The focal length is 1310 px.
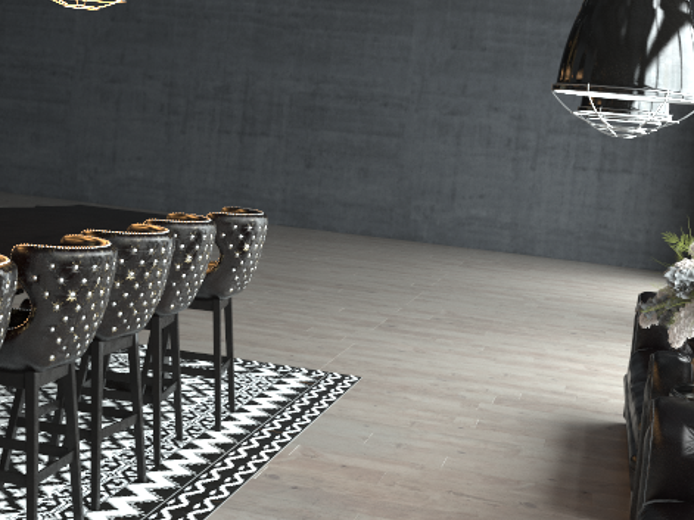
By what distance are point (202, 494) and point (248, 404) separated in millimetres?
1741

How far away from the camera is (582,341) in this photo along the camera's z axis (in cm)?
1078

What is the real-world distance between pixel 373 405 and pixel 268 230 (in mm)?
10258

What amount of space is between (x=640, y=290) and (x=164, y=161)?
7.32 metres

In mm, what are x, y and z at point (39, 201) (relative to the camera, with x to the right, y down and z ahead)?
(-4416, -844, 18509)

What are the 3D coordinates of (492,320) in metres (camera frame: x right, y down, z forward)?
(1.25, 0.52, 11.40)

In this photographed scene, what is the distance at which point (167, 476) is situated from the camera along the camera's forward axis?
18.5 feet

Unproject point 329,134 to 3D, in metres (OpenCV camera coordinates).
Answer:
(-0.25, -1.76, 18.30)

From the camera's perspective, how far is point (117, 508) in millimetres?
5119

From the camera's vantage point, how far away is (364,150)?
18.2m

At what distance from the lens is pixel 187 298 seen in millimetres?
5845

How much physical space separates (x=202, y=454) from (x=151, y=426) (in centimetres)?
51

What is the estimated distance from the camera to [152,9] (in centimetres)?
1868

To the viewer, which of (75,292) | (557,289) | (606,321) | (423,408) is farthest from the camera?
(557,289)

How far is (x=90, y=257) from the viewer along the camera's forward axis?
4.37m

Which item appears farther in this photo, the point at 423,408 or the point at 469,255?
the point at 469,255

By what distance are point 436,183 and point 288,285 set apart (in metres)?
6.18

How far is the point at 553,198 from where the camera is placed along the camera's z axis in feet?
58.3

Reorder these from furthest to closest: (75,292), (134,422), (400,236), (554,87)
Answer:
(400,236)
(134,422)
(75,292)
(554,87)

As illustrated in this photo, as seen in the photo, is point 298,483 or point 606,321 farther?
point 606,321

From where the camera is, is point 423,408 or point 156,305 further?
point 423,408

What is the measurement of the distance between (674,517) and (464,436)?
2.88 meters

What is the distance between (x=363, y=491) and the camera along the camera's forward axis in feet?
18.9
